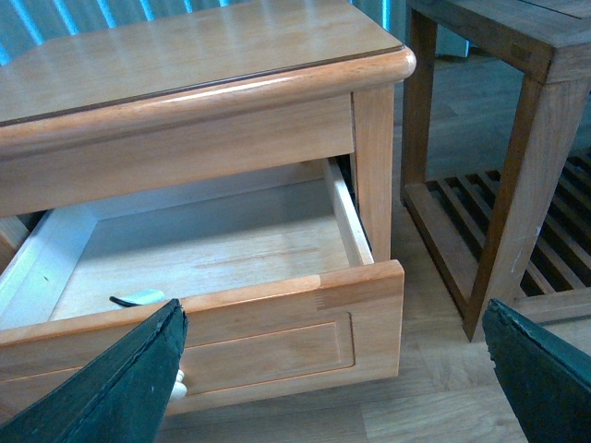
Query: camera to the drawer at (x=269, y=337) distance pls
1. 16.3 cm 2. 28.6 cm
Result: 2.
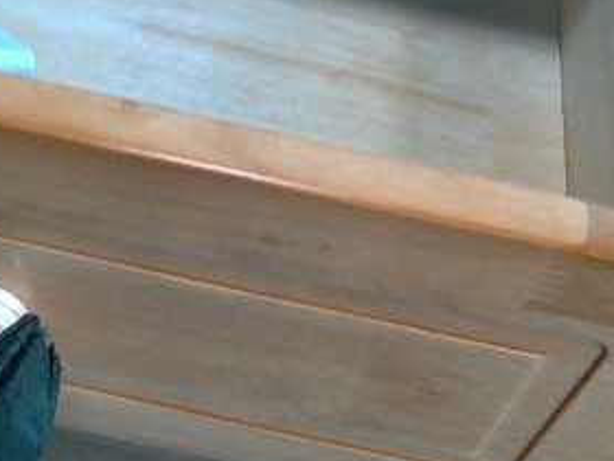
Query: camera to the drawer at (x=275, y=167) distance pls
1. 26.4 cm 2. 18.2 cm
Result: 2.
